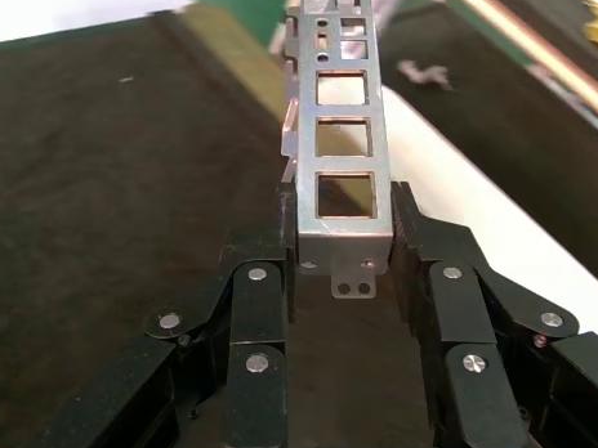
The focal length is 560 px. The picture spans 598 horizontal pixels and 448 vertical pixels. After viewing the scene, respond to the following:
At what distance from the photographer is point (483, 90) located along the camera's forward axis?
1.302 metres

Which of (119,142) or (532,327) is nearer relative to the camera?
(532,327)

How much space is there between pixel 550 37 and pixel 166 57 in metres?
0.668

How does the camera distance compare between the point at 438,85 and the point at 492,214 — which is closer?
the point at 492,214

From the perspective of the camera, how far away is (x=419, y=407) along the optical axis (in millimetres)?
324

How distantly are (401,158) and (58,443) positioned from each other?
0.450 meters

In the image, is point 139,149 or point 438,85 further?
point 438,85

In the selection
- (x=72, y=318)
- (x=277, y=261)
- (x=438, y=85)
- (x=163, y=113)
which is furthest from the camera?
(x=438, y=85)

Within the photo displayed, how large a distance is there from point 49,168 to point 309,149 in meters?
0.229

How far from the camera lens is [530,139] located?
1.259 meters

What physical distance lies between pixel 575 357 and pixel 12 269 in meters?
0.279

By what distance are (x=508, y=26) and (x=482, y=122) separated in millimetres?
376

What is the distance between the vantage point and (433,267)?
0.123m

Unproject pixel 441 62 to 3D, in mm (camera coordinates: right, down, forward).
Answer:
(337, -383, 1301)

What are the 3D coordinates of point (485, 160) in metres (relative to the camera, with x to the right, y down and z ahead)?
(0.384, -0.132, 1.141)

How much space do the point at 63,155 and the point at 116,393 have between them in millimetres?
284

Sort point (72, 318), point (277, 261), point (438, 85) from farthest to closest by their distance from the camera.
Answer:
point (438, 85)
point (72, 318)
point (277, 261)

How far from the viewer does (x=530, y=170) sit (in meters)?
1.189

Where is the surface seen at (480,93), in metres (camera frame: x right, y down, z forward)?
(0.425, -0.307, 1.291)

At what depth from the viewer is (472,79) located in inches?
51.61

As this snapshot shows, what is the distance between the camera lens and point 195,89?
414 millimetres

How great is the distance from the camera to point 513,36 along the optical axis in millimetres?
868

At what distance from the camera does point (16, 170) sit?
1.072 ft
